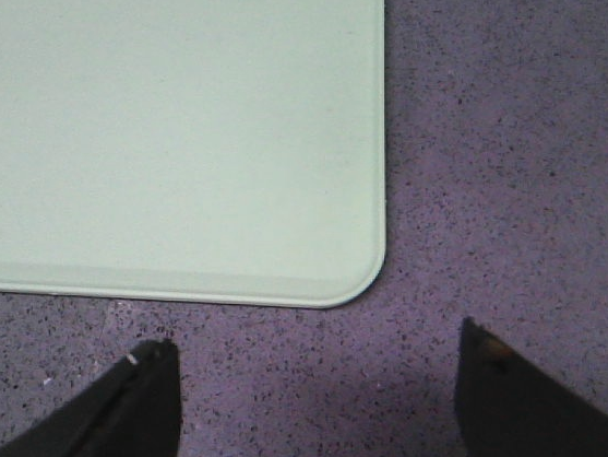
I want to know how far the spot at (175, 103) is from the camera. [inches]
13.0 inches from the camera.
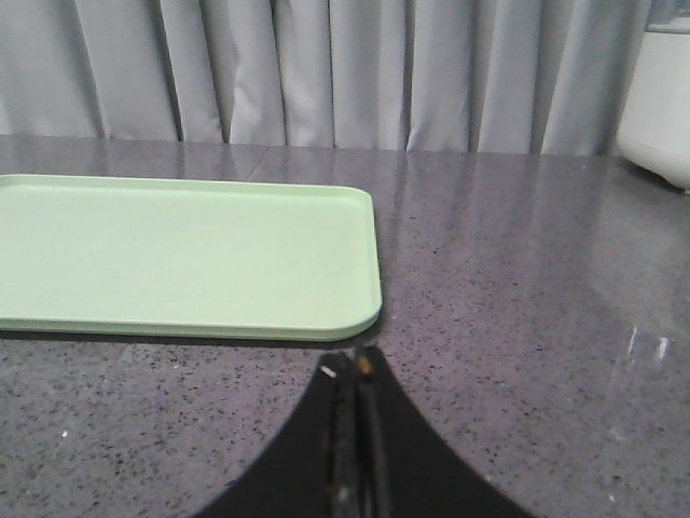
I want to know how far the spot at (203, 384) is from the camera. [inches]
10.3 inches from the camera.
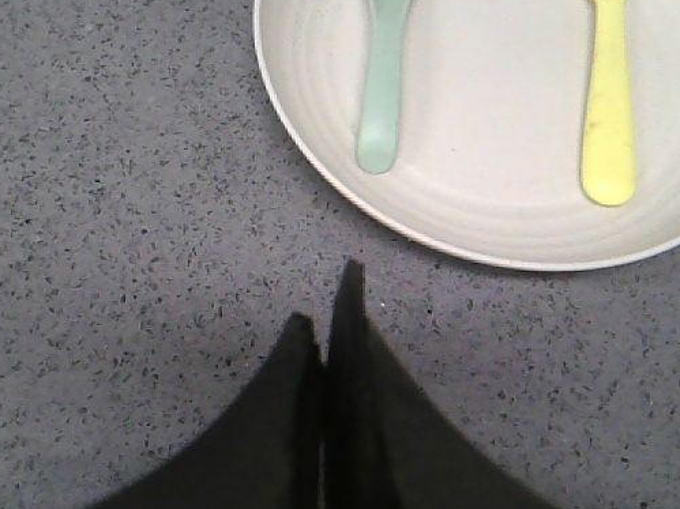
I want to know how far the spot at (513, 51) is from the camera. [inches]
12.3 inches from the camera.
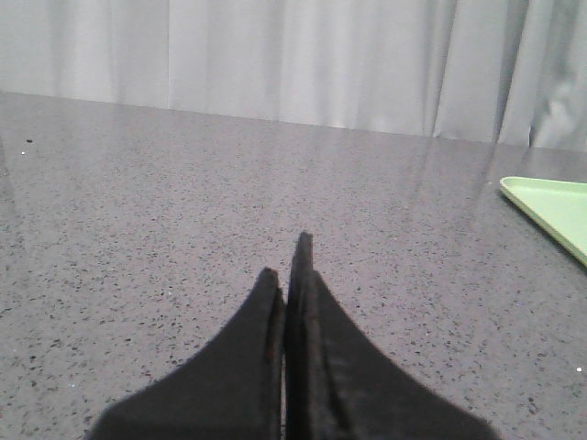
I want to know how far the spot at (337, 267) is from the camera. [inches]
12.6 inches from the camera.
